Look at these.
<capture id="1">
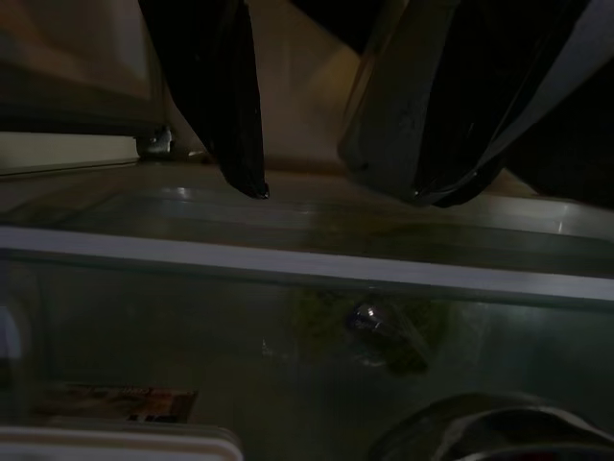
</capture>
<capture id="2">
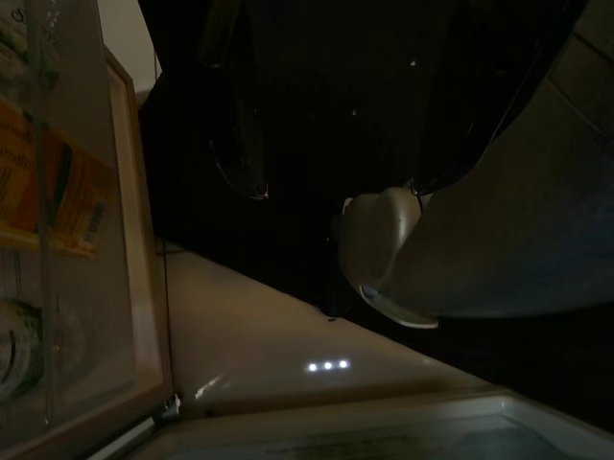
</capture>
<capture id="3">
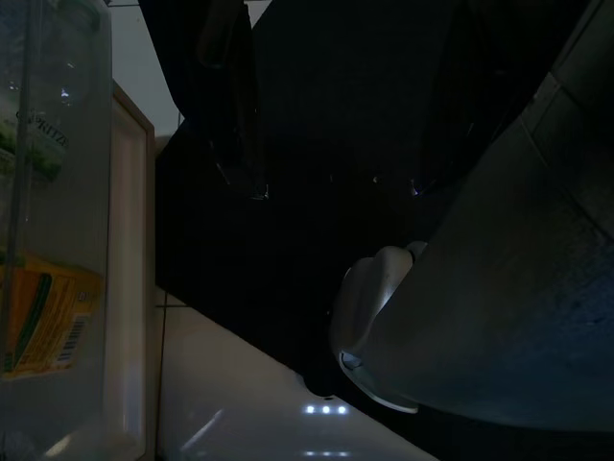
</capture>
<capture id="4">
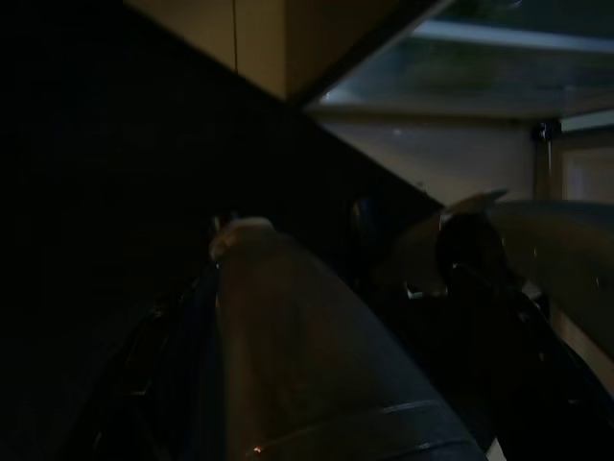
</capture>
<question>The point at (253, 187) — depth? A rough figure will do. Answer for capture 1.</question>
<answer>The camera is 9 centimeters from the point at (253, 187).</answer>
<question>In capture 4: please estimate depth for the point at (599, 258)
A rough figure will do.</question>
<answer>It's 22 centimeters away.</answer>
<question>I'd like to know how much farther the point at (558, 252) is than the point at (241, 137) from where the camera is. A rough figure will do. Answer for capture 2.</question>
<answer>Roughly 5 centimeters farther from the camera.</answer>
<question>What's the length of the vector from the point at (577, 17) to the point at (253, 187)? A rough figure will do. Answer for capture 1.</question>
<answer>Close to 7 centimeters.</answer>
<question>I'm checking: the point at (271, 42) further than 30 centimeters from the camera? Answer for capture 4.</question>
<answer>yep</answer>
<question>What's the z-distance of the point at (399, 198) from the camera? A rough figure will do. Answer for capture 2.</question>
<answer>I'd estimate 30 centimeters.</answer>
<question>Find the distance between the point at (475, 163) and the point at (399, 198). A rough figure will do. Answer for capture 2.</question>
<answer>Straight line: 21 centimeters.</answer>
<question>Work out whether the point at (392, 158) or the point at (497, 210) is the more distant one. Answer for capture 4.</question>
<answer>The point at (392, 158) is the more distant one.</answer>
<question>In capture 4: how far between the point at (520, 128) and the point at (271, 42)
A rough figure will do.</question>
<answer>My estimate is 54 centimeters.</answer>
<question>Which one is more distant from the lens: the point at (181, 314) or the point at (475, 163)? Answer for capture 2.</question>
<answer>The point at (181, 314), it's more distant.</answer>
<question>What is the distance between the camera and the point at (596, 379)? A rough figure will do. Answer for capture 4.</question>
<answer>The point at (596, 379) sits about 7 centimeters away.</answer>
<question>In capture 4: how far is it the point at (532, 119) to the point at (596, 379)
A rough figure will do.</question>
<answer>Best guess: 84 centimeters.</answer>
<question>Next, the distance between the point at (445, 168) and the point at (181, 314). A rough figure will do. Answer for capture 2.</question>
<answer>Roughly 63 centimeters in a straight line.</answer>
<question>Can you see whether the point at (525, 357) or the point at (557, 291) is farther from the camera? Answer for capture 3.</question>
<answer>The point at (525, 357), by depth.</answer>
